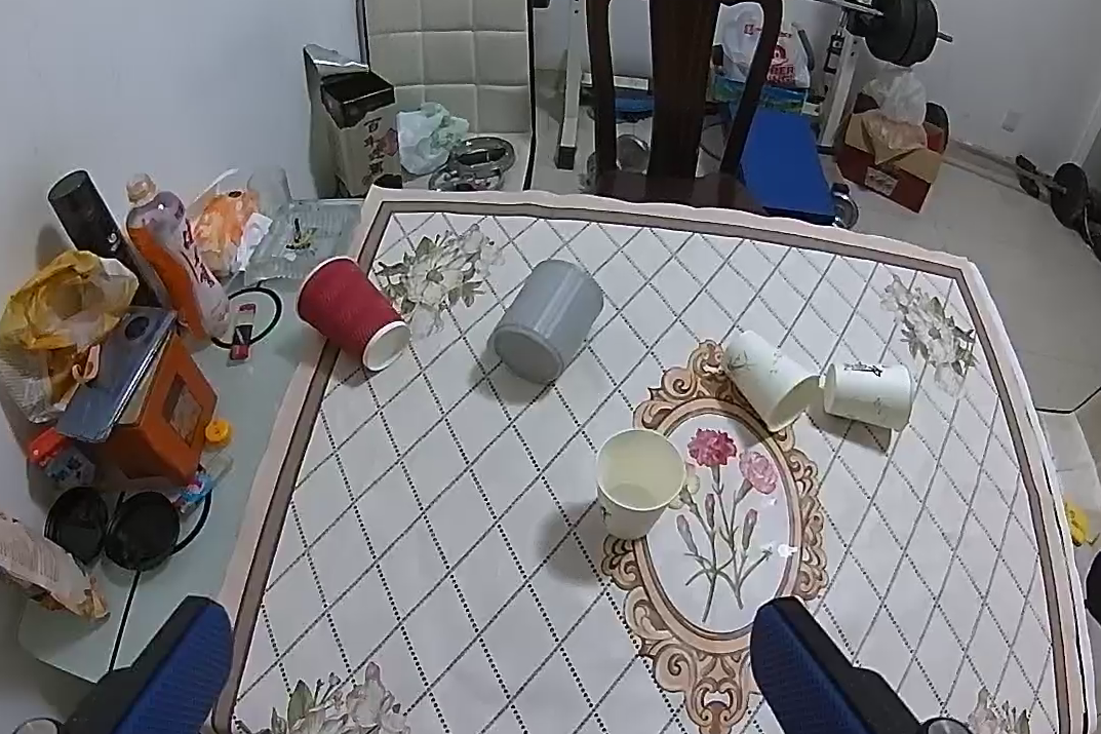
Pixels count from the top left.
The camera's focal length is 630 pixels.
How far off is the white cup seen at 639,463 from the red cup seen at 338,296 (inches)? Somewhere around 13.7 inches.
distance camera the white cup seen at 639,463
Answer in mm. It's 506 millimeters away.
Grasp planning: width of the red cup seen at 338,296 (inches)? About 2.9 inches, judging by the image.
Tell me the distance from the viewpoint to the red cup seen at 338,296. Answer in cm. Approximately 63.4 centimeters.
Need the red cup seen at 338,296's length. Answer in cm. 12.9 centimeters end to end.
